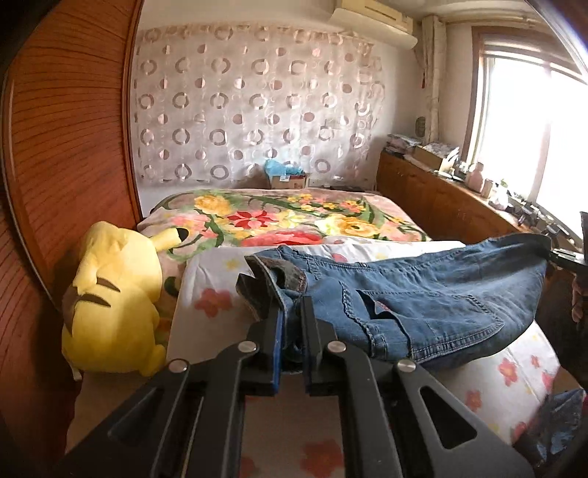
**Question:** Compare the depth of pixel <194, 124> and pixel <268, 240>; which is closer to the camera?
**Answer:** pixel <268, 240>

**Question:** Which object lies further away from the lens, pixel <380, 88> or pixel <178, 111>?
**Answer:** pixel <380, 88>

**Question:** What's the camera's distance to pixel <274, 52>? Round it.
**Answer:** 1.3m

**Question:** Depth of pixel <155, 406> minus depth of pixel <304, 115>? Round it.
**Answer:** -1.7m

